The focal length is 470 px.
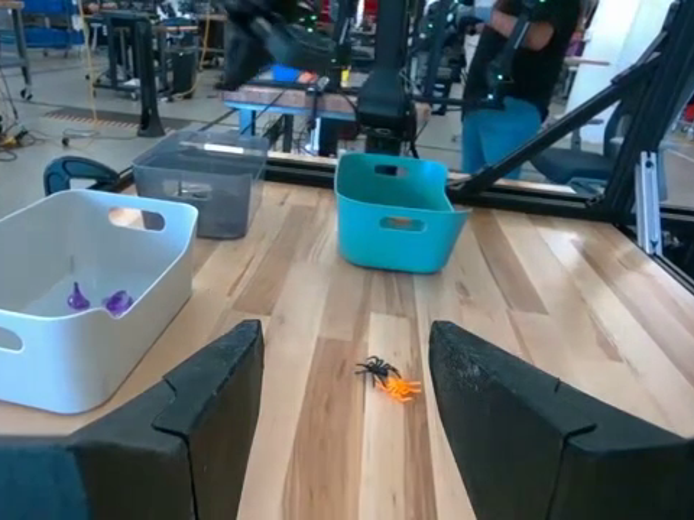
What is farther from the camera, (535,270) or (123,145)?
(123,145)

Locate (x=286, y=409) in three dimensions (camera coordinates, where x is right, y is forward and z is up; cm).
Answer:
(-4.2, 32.3, -10.4)

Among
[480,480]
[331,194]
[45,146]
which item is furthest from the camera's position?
[45,146]

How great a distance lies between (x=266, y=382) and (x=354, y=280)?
183 mm

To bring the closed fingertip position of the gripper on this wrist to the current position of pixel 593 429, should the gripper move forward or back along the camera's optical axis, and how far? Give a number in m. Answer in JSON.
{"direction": "back", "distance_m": 0.046}

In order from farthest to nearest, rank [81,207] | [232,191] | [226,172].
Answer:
[226,172] > [232,191] > [81,207]

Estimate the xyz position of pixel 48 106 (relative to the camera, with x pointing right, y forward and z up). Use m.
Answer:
(-3.151, 4.671, 1.627)

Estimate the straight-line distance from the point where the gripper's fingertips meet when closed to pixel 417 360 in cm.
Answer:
29.3

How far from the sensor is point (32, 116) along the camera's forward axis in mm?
4378

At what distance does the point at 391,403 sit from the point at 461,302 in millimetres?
177

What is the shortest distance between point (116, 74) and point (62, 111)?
0.680 metres

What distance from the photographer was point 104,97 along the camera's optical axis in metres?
5.045

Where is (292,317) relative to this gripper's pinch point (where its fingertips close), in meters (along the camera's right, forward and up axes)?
(-0.051, 0.314, -0.032)

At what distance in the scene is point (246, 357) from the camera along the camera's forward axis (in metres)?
0.084

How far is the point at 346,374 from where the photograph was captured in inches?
14.35

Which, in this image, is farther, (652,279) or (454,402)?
(652,279)

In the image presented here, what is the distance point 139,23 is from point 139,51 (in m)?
0.226

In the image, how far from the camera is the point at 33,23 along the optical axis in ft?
15.695

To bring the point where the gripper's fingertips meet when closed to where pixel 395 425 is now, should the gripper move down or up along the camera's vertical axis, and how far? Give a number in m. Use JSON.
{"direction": "down", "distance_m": 0.094}

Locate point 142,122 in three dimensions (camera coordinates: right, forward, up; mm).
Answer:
(-1941, 4285, 1308)

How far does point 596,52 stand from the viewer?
3821mm

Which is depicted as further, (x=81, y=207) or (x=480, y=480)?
(x=81, y=207)

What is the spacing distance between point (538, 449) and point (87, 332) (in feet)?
0.890

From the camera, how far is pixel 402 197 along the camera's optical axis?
678mm

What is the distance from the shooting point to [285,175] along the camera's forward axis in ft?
2.520

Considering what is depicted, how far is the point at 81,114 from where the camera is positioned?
14.956 feet

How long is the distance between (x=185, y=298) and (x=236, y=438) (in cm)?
36.1
